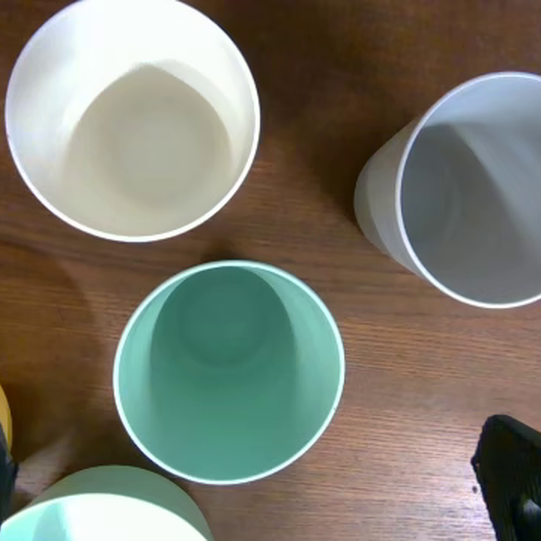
- Grasp planning: width of the green cup at (229, 361) in cm?
- About 7.6 cm.
- Give me the range from the camera to the green cup at (229, 361). (Unit: cm)
- Depth: 24.6 cm.
